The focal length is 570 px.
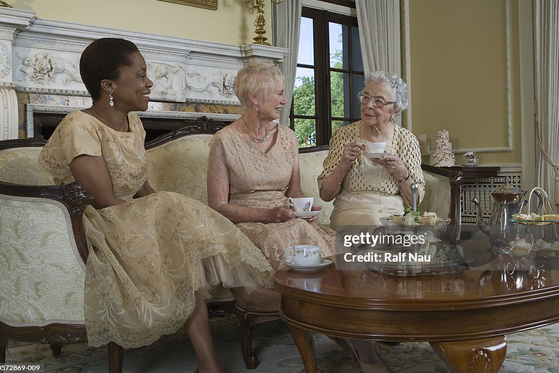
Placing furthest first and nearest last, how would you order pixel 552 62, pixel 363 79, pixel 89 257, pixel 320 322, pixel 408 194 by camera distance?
pixel 363 79, pixel 552 62, pixel 408 194, pixel 89 257, pixel 320 322

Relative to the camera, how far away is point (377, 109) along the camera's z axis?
9.69 ft

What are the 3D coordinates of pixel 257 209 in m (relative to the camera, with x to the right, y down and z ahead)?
(-0.10, 0.11, 2.58)

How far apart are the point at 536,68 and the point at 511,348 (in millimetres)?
3602

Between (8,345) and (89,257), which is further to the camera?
(8,345)

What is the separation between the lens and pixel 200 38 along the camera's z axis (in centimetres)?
462

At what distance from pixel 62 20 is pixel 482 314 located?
11.5 feet

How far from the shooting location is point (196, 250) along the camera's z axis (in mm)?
2053

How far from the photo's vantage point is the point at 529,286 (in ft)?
5.15

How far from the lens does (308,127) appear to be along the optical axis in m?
5.88

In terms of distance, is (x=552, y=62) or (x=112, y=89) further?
(x=552, y=62)

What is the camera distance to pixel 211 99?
4.61 metres

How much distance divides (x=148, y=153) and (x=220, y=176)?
26.5 inches

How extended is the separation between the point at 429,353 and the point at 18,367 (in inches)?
68.4

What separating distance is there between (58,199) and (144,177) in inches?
19.5

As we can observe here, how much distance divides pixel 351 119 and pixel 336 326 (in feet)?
15.7

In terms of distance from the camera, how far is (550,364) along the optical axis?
230 cm

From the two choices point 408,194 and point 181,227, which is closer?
point 181,227

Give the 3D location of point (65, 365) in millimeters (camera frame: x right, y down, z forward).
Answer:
(-916, 763, 2426)

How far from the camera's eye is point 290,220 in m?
2.51

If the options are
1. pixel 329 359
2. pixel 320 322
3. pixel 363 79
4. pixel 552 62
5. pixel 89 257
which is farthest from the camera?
pixel 363 79

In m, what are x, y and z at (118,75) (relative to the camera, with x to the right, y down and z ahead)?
(-0.66, -0.45, 2.30)

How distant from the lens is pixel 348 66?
6.16 metres
